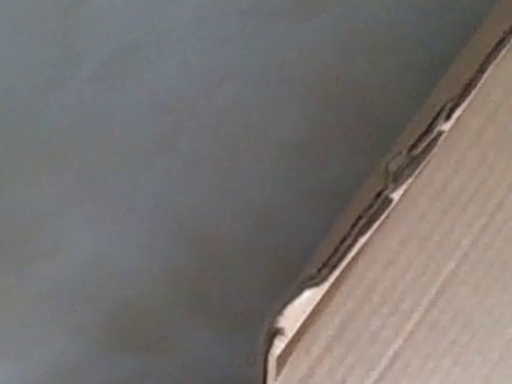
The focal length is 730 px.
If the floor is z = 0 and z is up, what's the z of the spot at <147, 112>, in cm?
Its height is 0.0cm.

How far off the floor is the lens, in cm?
It's 14.7cm up.

